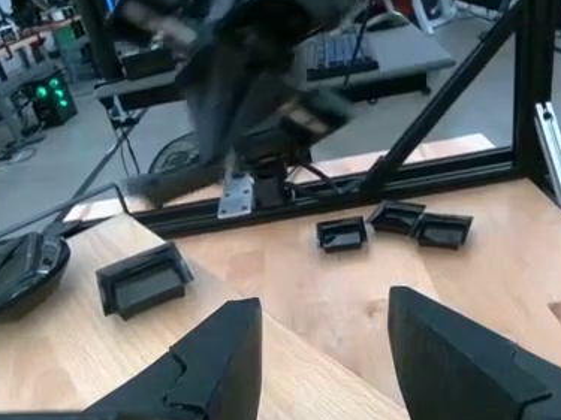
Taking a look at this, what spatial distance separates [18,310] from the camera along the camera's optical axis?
1.105 ft

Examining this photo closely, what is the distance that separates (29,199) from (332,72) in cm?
272.3

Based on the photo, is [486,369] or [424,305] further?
[424,305]

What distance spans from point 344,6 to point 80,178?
3263 mm

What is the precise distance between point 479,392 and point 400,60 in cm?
103.9

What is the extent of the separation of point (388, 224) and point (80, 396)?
0.434 m

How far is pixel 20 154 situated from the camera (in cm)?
390.1

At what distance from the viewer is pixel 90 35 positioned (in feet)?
3.281

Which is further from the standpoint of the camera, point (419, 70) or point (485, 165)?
point (419, 70)

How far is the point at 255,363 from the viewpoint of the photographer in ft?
0.298

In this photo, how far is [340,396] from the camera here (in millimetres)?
240

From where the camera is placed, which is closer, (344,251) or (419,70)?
(344,251)

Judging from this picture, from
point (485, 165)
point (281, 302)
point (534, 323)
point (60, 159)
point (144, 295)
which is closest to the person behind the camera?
point (144, 295)

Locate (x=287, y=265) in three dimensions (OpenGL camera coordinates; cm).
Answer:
(0.9, -6.9, -59.8)

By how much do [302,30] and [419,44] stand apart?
881 millimetres

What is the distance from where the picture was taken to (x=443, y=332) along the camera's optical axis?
0.080m

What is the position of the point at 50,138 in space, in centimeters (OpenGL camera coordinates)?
(-203.5, 63.2, -425.1)

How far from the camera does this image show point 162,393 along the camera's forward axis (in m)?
0.061

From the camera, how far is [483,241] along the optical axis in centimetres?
56.2

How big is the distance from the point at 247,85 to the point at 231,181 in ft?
1.548

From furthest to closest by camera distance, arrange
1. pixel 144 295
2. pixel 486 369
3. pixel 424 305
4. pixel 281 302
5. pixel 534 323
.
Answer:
pixel 281 302
pixel 534 323
pixel 144 295
pixel 424 305
pixel 486 369

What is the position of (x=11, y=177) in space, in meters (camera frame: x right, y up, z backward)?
(-1.997, 0.243, -3.553)

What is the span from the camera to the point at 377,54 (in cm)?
110.2
